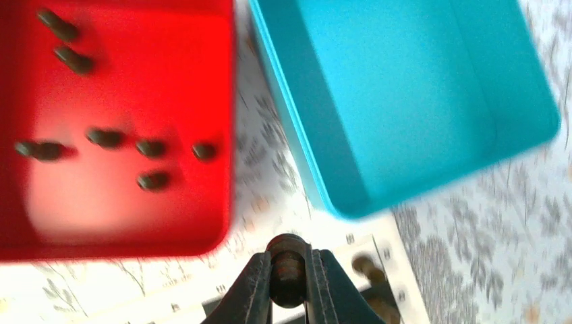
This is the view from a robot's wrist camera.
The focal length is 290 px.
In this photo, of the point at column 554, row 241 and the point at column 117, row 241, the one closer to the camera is the point at column 117, row 241.
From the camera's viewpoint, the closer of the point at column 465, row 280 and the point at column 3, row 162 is the point at column 3, row 162.
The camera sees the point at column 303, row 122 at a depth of 24.0 centimeters.
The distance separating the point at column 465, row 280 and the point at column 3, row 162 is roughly 38.1 centimeters.
